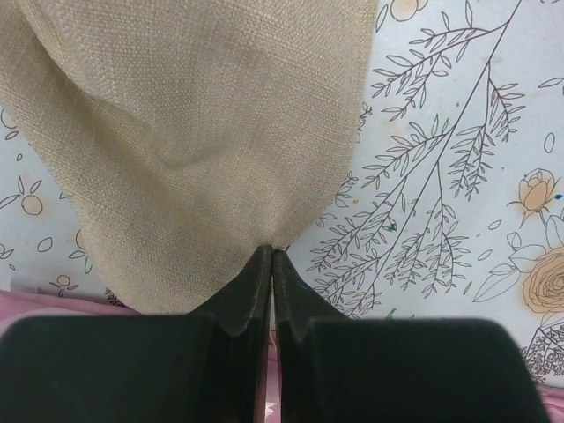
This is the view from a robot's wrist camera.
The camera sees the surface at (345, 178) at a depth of 14 centimetres.
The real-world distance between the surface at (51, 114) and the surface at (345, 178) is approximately 11 centimetres.
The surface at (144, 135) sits 13 centimetres from the camera.
